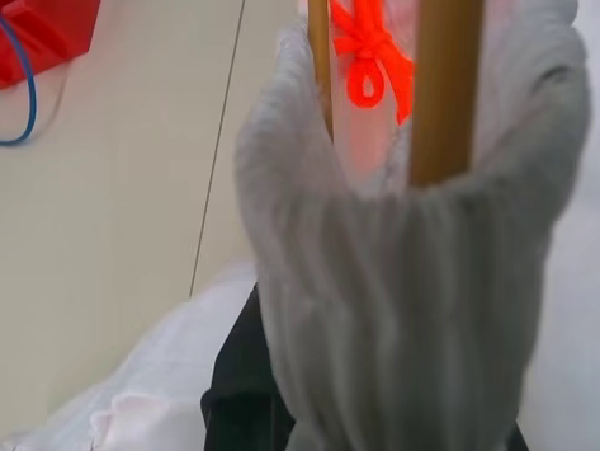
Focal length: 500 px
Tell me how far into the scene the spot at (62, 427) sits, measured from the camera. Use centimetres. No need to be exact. 27 centimetres
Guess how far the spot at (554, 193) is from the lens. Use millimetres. 79 millimetres
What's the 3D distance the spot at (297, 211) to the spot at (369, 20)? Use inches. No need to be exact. 3 inches
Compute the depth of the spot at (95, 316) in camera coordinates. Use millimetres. 346 millimetres
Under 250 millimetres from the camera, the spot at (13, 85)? no
